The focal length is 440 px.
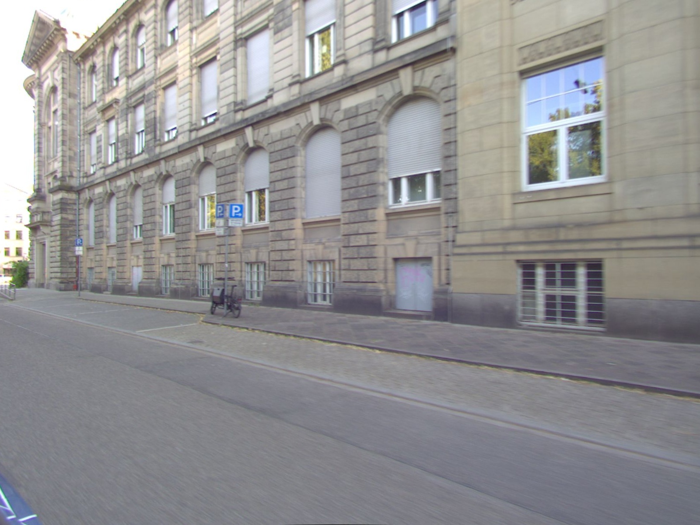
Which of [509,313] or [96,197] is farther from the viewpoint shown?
[96,197]

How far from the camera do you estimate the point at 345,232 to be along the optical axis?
1317cm

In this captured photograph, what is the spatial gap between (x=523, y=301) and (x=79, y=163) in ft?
98.9

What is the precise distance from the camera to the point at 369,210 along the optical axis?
41.3 feet

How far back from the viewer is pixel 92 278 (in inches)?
1064

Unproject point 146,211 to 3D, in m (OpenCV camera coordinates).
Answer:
(-10.37, -2.53, 22.03)

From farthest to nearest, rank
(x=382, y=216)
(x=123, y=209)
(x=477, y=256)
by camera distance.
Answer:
1. (x=123, y=209)
2. (x=382, y=216)
3. (x=477, y=256)

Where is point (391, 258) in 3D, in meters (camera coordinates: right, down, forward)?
(1.17, -0.11, 12.21)

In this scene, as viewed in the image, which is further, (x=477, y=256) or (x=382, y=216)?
(x=382, y=216)

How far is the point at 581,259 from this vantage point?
8996 mm

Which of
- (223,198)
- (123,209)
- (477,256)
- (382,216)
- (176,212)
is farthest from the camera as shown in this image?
(123,209)

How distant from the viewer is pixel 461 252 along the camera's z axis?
10.5m

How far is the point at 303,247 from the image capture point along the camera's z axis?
14662mm

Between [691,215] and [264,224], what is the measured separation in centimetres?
1262

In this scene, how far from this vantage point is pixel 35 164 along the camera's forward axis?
33.1m

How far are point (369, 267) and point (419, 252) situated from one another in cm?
163

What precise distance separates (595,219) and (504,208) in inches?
71.6

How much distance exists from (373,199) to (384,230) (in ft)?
3.01

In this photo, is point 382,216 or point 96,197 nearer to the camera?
point 382,216

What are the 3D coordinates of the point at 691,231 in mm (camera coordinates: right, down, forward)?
(5909, -521, 7712)

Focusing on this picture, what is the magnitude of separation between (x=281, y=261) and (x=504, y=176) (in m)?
8.02

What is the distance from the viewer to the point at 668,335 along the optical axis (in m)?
7.87

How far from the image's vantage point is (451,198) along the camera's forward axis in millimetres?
10885
